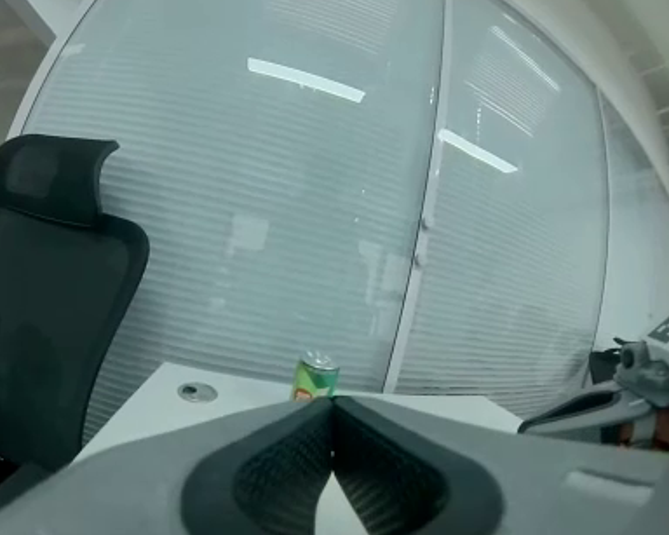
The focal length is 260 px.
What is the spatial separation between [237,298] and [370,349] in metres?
0.333

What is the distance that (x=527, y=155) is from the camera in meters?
0.755

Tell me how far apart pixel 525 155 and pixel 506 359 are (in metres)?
0.694

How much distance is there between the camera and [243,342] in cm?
54.7

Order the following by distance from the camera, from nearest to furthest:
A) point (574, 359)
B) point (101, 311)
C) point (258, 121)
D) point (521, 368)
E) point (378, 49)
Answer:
point (101, 311), point (258, 121), point (378, 49), point (521, 368), point (574, 359)

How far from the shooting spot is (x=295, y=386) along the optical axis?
1.233ft

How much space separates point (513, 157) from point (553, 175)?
0.247 meters

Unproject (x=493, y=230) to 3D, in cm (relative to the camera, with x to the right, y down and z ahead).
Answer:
(47.4, -11.1, 71.0)

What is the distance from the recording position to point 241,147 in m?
0.538

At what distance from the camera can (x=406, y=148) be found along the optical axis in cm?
63.5

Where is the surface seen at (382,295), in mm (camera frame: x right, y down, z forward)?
(116, 67, 625)

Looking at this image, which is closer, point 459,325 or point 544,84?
point 459,325

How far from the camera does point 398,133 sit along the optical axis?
2.061ft

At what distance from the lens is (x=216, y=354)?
532mm

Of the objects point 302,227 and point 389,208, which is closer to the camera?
point 302,227

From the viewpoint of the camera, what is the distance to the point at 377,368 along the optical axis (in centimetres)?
62.6

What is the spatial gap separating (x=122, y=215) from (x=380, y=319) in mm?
639

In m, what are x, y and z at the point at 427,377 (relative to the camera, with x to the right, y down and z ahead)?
(0.254, 0.299, 0.660)

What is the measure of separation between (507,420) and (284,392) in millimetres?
512

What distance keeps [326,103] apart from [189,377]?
2.188 feet

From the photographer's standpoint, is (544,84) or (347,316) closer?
(347,316)

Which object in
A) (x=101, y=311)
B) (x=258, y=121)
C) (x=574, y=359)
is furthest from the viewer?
(x=574, y=359)

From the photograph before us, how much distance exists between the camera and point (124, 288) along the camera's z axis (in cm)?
36.6
